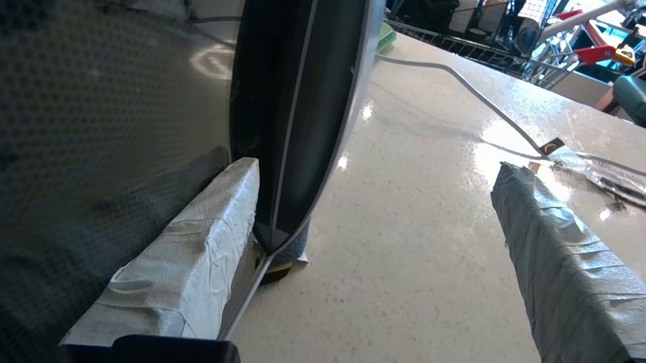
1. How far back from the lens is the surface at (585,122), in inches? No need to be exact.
Roughly 27 inches.
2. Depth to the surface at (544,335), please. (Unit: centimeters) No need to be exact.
Roughly 9 centimeters.
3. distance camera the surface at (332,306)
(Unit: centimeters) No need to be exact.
Roughly 29 centimeters.
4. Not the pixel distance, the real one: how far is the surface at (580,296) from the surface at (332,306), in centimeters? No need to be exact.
Roughly 23 centimeters.
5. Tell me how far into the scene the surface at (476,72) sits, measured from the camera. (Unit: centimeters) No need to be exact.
Roughly 73 centimeters.
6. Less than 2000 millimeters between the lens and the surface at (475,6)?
Yes.
